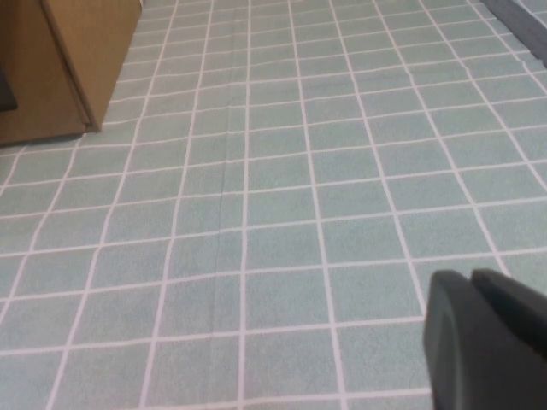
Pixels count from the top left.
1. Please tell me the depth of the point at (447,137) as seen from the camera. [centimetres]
The point at (447,137) appears at a camera distance of 38.8cm.
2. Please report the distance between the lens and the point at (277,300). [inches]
The range from the camera to the point at (277,300) is 11.4in.
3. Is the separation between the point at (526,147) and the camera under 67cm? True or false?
true
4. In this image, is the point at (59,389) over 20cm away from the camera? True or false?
true
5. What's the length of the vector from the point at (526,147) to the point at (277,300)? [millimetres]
The distance separating the point at (526,147) and the point at (277,300) is roughly 216mm.
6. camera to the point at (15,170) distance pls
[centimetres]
The point at (15,170) lies at roughly 42.6cm from the camera.
